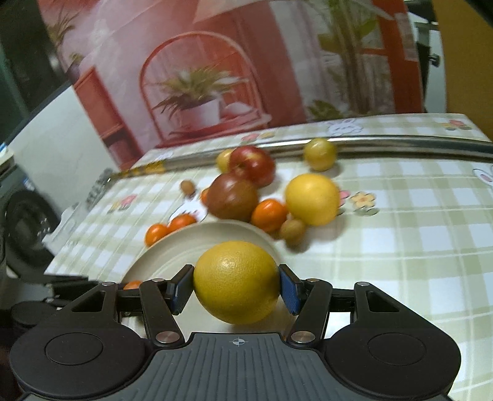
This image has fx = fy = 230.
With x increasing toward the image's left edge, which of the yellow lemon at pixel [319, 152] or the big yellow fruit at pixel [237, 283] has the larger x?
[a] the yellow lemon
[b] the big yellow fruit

[b]

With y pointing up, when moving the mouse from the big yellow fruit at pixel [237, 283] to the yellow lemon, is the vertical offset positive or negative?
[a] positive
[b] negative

[a]

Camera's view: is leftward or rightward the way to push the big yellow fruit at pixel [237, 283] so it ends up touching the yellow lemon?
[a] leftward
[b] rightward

[b]

